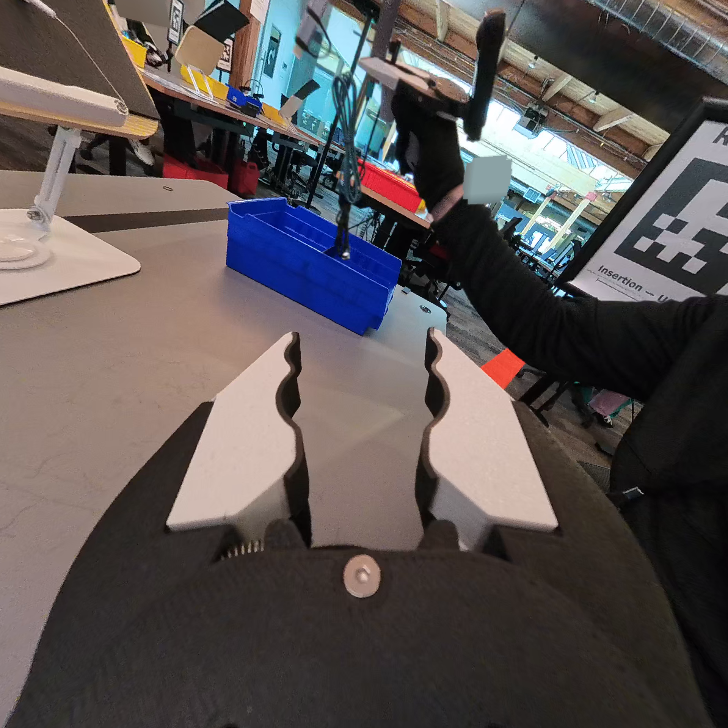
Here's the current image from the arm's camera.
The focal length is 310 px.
If I'm looking through this camera, how far away is the point at (93, 211)? Use centimetres. Round it. Approximately 48 cm.
Which is the far one, the grey table at (157, 354) or the black sleeve at (551, 315)? The black sleeve.
What's the z-distance of the framed black-and-white marker sign at (677, 220) from the camera? Use centimetres. Round it. Approximately 48 cm.
Can you tell how far the point at (415, 465) is from the camera? Use centimetres. Round it. Approximately 36 cm.
